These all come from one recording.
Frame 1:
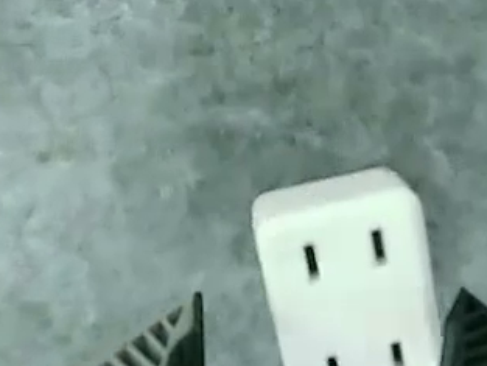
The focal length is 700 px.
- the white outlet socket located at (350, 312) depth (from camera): 5.1 in
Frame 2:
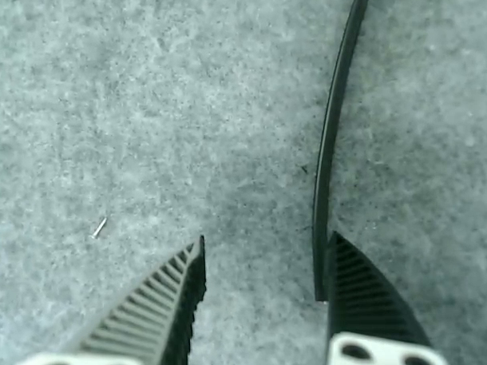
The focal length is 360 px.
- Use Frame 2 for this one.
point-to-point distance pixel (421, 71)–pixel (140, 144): 4.5 in
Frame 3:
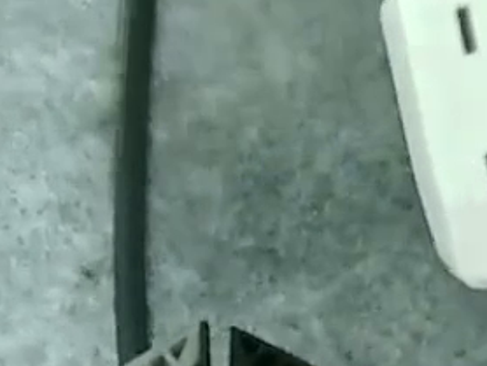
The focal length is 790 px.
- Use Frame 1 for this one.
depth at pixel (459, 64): 5.3 in
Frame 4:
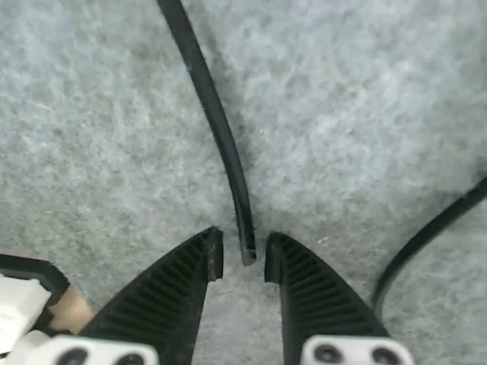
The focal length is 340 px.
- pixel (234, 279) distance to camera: 5.2 in
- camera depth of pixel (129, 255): 5.1 in
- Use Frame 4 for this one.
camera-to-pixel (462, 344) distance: 5.4 in
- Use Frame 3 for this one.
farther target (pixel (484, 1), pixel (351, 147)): pixel (351, 147)
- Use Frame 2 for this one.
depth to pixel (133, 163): 5.9 in
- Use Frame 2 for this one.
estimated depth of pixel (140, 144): 5.8 in
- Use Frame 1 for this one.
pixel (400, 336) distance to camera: 5.1 in
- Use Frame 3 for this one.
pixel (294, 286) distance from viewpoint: 5.5 in
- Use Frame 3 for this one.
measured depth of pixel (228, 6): 5.4 in
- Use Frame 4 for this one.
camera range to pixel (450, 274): 4.8 in
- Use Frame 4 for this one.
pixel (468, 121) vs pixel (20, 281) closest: pixel (468, 121)
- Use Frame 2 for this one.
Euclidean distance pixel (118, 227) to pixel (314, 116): 3.6 in
